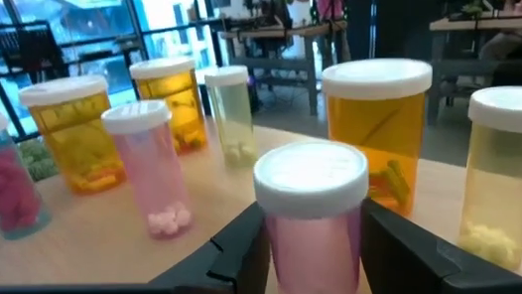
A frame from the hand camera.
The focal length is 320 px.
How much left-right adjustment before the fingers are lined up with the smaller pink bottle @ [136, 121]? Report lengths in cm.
7.1 cm to the left
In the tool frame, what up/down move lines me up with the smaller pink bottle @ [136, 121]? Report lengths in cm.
2.6 cm up
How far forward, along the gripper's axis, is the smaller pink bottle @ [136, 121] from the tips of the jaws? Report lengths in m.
0.029 m
